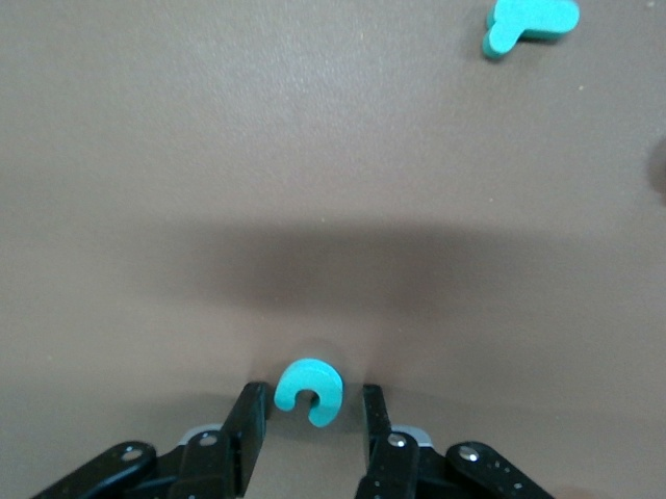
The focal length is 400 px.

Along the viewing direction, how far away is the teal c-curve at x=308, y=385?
0.149 m
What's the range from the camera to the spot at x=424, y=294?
0.146 m
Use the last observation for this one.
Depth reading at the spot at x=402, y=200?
0.139 m
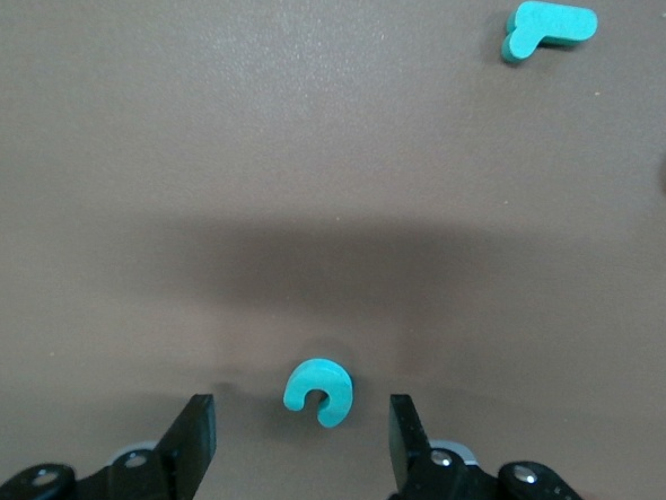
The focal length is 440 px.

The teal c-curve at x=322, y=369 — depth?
0.159 m
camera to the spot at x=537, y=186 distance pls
0.151 m
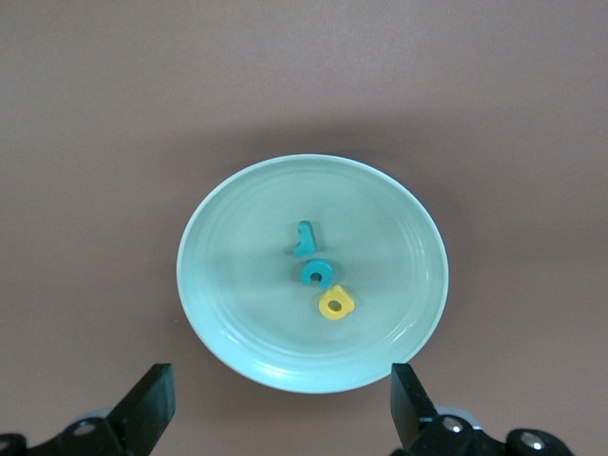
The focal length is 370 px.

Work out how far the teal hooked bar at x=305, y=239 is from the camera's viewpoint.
0.271 m
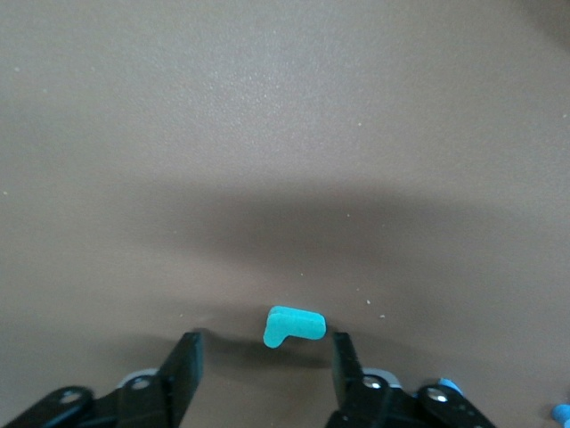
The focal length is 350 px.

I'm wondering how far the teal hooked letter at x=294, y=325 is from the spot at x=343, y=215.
0.052 m
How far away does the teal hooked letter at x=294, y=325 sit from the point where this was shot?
0.149 m
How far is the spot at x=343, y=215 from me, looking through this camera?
0.147 m
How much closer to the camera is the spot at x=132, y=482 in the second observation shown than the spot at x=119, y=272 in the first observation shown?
0.043 m
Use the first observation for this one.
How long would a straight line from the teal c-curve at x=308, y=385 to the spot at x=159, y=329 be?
0.060 m
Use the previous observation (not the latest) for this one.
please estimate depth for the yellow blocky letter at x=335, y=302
0.297 m
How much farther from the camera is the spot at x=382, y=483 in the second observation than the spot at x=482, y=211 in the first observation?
0.036 m
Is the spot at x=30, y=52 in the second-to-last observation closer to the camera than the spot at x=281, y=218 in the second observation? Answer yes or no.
no
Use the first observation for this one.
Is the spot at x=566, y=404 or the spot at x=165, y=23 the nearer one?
the spot at x=165, y=23
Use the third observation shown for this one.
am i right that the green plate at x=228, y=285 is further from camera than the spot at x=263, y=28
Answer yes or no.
yes
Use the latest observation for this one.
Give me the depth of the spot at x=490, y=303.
0.153 m
